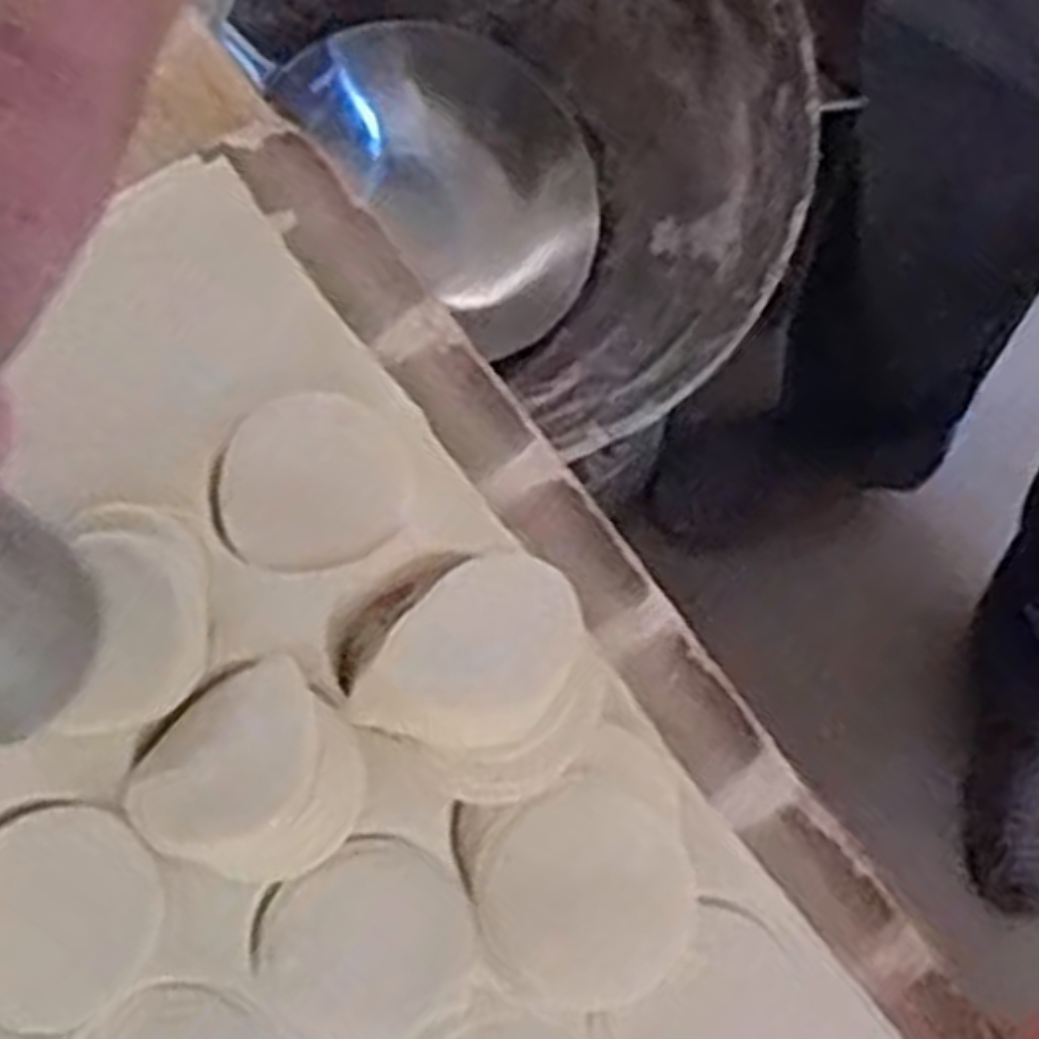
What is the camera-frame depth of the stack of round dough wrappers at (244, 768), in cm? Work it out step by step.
Edges: (161, 854), (332, 707)
Real span across the line of sight: about 6.8 cm
Span in pixels = sqrt((332 - 161)^2 + (854 - 707)^2) = 225 px
Focal length: about 1410 px
Distance = focal length * real span / span in pixels = 1410 * 6.8 / 225 = 42.6 cm
